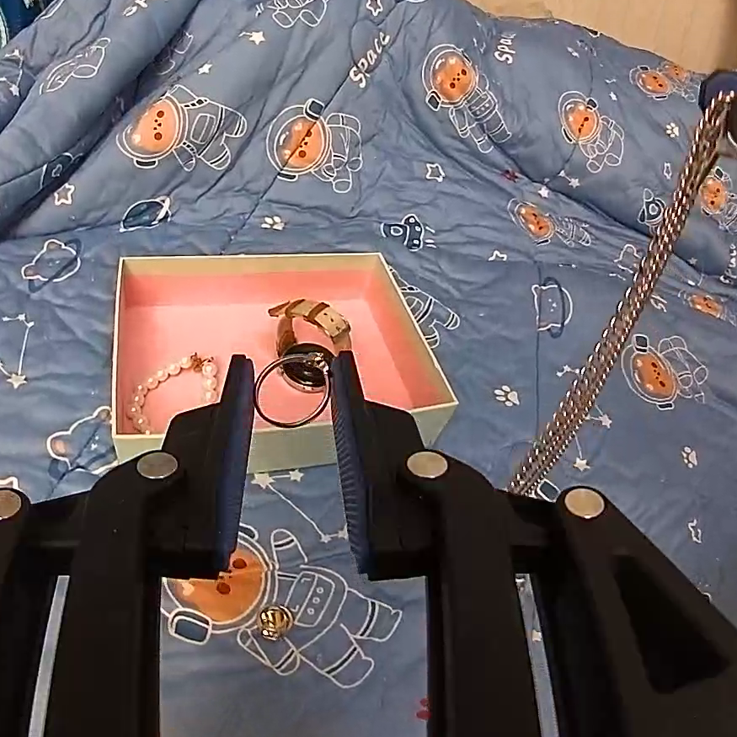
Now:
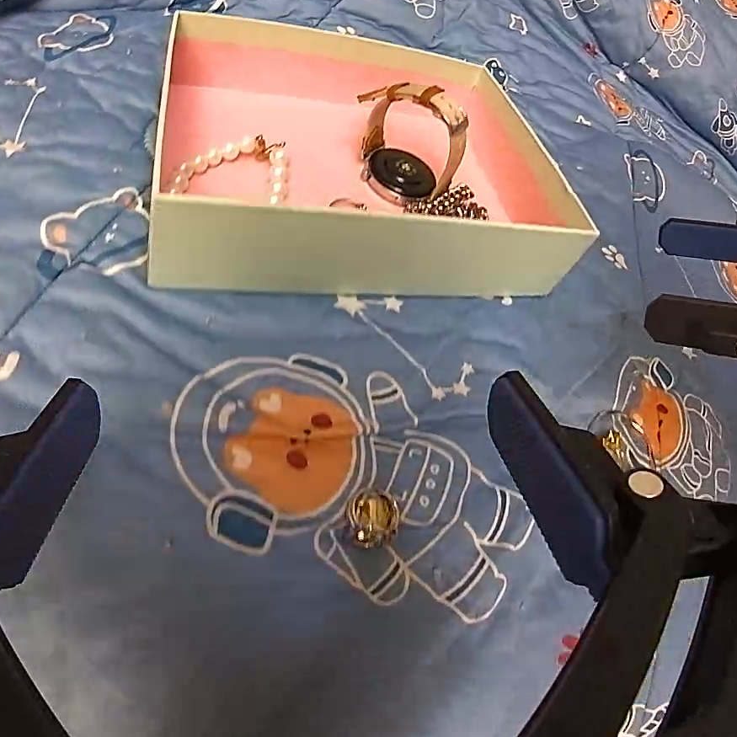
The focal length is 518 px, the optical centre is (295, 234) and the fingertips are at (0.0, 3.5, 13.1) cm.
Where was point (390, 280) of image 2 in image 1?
[293, 459]
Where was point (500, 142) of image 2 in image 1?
[392, 325]
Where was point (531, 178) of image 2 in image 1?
[413, 354]
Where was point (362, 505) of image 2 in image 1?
[267, 614]
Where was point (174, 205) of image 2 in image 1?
[125, 440]
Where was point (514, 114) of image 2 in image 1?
[401, 298]
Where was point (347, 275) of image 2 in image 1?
[260, 460]
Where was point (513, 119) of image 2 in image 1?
[400, 304]
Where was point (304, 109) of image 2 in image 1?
[233, 313]
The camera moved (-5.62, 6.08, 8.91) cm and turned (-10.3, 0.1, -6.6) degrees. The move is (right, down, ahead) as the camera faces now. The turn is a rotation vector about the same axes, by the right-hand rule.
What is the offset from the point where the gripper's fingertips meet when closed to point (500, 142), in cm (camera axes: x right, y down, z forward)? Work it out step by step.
In image 1: (392, 325)
Lens distortion: too large to triangulate
Estimated depth ≈ 29.4 cm
Right of the camera ≈ 12.5 cm
Down from the camera ≈ -5.6 cm
Offset = (right, down, depth) - fingertips = (12.5, -5.6, 29.4) - (0.0, 3.5, 13.1) = (12.5, -9.1, 16.3) cm
Is that point where the fingertips would close? no
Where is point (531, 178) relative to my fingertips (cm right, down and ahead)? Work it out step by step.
In image 1: (413, 354)
Lens distortion: too large to triangulate
Estimated depth ≈ 26.6 cm
Right of the camera ≈ 13.1 cm
Down from the camera ≈ -3.1 cm
Offset = (right, down, depth) - fingertips = (13.1, -3.1, 26.6) - (0.0, 3.5, 13.1) = (13.1, -6.6, 13.5) cm
Is that point where the fingertips would close? no
